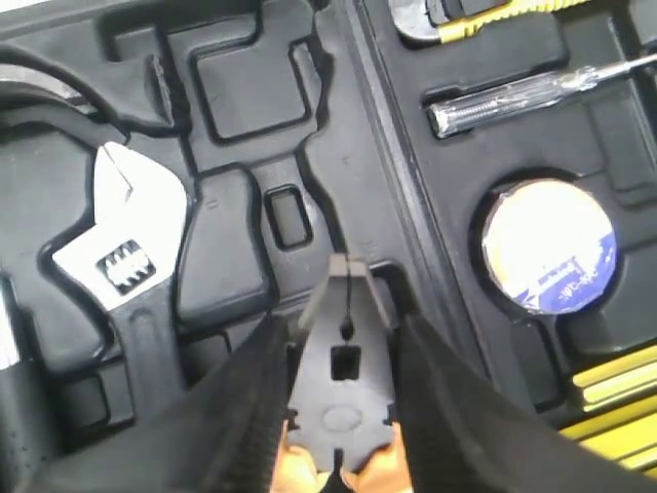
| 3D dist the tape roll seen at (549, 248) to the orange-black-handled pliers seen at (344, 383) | 12.0 centimetres. |
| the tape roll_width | 5.2 centimetres. |
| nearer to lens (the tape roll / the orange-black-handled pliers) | The orange-black-handled pliers. |
